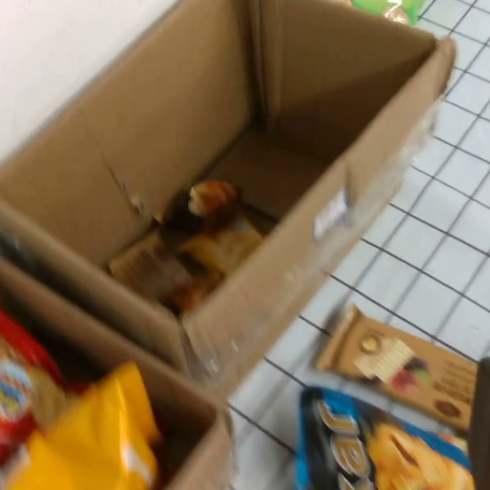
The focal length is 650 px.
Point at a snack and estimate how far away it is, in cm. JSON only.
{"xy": [405, 366], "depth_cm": 53.5}
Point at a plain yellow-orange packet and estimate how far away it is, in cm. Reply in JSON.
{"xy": [97, 449], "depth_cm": 36.8}
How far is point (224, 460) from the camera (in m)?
0.42
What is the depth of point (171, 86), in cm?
54.8
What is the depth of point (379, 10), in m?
0.71
